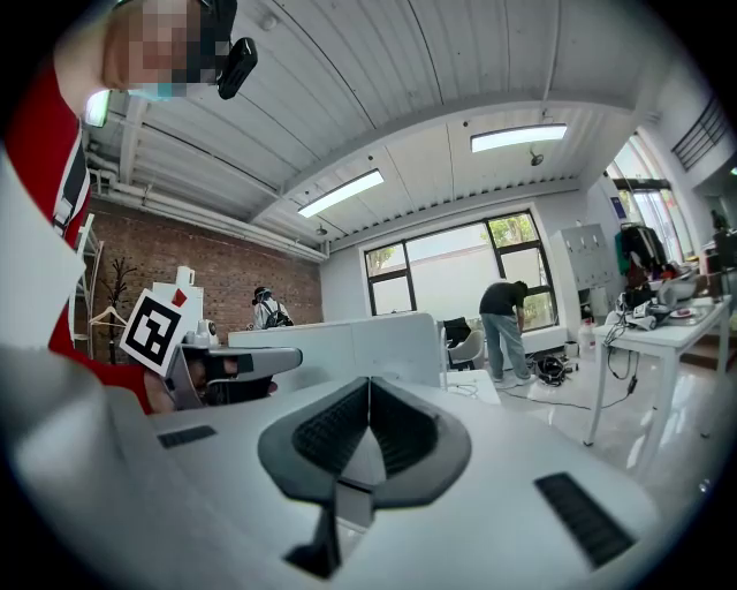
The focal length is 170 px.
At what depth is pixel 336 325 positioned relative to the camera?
0.214 meters

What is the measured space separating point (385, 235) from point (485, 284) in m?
2.117

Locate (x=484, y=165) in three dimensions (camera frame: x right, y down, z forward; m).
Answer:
(1.646, -1.833, 1.893)

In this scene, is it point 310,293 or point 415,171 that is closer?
point 415,171

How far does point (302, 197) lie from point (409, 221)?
1.926 metres

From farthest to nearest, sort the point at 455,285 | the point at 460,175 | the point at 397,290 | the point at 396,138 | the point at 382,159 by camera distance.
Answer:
the point at 397,290 → the point at 455,285 → the point at 460,175 → the point at 382,159 → the point at 396,138

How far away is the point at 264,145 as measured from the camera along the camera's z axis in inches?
53.01

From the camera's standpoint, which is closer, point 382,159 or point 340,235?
point 382,159

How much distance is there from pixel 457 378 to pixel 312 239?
368.8cm

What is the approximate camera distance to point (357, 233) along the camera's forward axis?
3.563 meters

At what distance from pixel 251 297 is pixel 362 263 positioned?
7.272 feet

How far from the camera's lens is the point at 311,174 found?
1.727 meters

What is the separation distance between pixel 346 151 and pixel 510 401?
3.066 meters

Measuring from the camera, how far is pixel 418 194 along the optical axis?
8.384ft

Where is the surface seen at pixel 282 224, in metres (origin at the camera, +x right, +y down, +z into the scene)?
(-1.567, -1.242, 2.828)

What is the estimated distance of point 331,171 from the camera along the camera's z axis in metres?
1.683

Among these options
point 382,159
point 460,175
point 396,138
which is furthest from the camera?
point 460,175

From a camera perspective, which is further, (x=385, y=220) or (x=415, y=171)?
(x=385, y=220)

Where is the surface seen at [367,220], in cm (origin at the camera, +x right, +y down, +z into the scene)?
(-3.2, -138.5, 318.5)

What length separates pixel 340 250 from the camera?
3.904 m

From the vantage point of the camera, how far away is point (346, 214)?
2919mm

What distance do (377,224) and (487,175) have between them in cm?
215.7

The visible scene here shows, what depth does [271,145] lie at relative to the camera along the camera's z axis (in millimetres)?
1375
